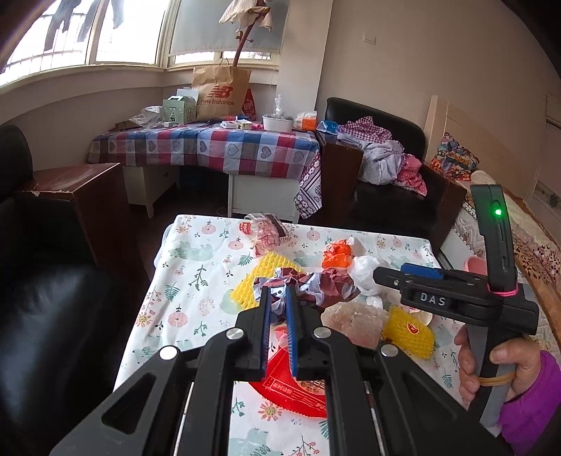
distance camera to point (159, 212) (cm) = 122
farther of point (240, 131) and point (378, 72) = point (378, 72)
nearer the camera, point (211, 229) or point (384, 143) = point (211, 229)
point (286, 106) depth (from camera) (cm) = 128
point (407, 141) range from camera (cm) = 124
